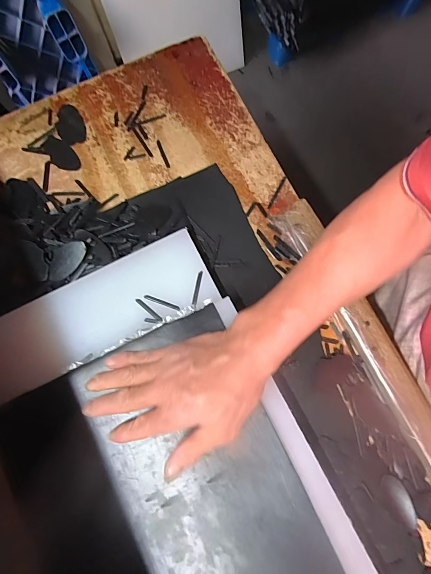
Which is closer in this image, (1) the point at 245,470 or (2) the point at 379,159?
(1) the point at 245,470

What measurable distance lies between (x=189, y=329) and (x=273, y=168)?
0.773 ft

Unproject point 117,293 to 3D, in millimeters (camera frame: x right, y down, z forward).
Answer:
(-109, 7, 365)

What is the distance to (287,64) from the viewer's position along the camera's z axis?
1431 mm

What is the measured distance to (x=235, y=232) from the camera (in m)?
0.403

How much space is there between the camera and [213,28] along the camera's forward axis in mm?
1495

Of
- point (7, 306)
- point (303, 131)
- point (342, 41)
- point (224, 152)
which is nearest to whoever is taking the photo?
point (7, 306)

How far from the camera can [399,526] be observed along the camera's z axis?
0.331 meters

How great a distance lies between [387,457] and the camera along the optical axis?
1.137ft

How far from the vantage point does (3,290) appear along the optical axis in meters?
0.386

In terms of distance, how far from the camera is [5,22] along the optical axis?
1.077m

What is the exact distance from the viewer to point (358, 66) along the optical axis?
1518mm

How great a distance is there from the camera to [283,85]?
1.526m

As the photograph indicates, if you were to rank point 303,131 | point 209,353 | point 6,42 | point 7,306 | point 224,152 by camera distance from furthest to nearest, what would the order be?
point 303,131 → point 6,42 → point 224,152 → point 7,306 → point 209,353

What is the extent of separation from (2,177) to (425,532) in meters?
0.638

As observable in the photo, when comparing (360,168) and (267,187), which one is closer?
(267,187)

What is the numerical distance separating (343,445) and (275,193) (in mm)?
303

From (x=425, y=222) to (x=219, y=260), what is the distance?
0.689 ft

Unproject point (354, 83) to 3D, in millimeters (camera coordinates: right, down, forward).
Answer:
(664, -976, 1570)

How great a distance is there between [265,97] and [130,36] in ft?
2.103

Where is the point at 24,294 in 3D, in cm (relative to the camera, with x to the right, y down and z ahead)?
(-22.0, 0.8, 37.8)

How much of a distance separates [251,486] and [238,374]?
119mm

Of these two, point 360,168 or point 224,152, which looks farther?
point 360,168
